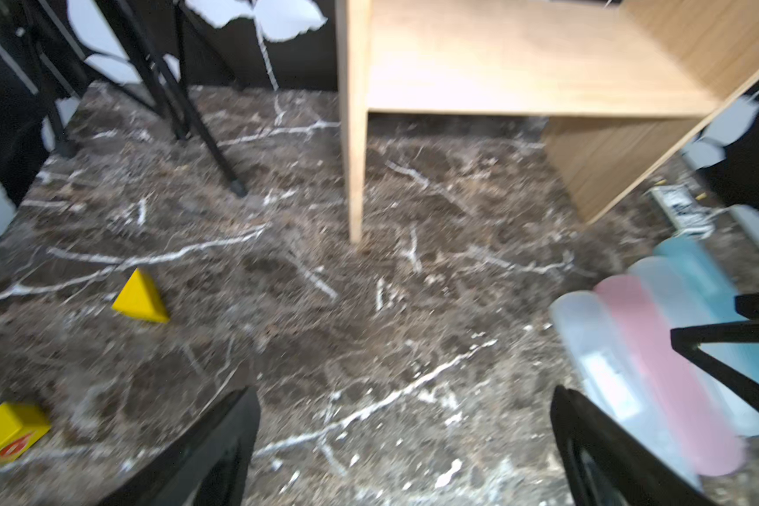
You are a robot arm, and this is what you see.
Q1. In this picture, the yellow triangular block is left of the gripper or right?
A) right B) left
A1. B

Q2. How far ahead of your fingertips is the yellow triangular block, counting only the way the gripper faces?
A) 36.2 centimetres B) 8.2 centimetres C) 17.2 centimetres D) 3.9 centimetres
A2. C

